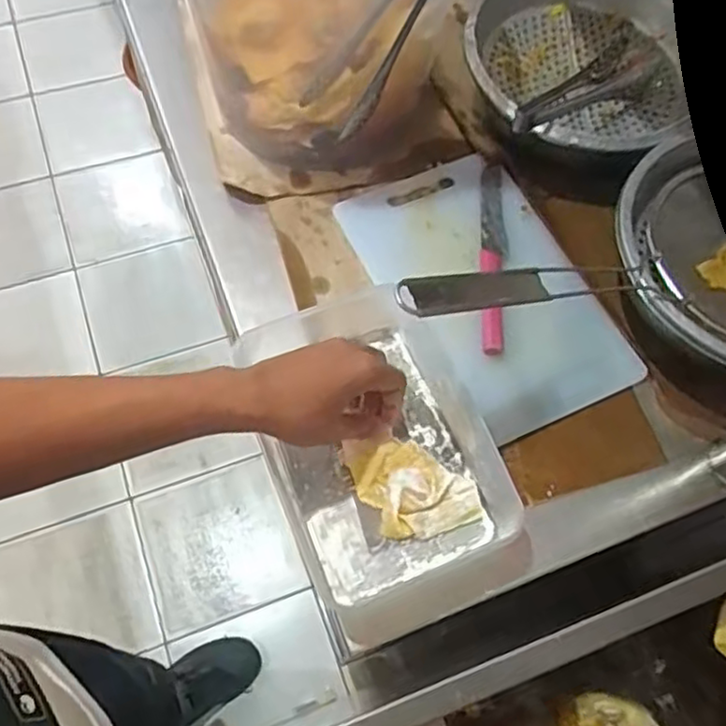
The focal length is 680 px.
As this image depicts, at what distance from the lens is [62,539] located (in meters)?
1.420

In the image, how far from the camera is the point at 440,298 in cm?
44.4

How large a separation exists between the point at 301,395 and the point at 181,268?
143.6 cm

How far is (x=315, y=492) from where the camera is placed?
57.6 cm

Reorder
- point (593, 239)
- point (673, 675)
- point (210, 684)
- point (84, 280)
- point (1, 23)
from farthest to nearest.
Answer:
point (1, 23), point (84, 280), point (210, 684), point (593, 239), point (673, 675)

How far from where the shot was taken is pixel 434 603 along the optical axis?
0.542m

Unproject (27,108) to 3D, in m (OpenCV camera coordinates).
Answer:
(-0.988, -0.751, 1.994)

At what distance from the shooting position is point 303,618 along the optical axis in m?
1.379

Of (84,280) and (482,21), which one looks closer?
(482,21)

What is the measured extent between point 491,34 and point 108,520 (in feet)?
3.923

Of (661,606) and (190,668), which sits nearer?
(661,606)

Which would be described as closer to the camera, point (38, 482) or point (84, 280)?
point (38, 482)

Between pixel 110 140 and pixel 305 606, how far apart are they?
1.393 metres

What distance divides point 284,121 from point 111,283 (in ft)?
4.157

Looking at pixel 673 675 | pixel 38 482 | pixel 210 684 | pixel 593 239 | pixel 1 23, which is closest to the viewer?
pixel 38 482

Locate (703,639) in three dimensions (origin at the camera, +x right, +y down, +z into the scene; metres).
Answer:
(0.323, 0.262, 0.642)

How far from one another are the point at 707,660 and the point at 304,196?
605mm

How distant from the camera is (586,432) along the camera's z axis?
60.9cm

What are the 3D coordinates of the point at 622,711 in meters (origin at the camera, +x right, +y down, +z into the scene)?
(0.235, 0.316, 0.613)

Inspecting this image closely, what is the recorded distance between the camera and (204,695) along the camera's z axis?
1.258 m

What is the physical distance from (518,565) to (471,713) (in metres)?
0.152

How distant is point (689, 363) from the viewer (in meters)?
0.613

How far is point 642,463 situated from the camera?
0.588 m
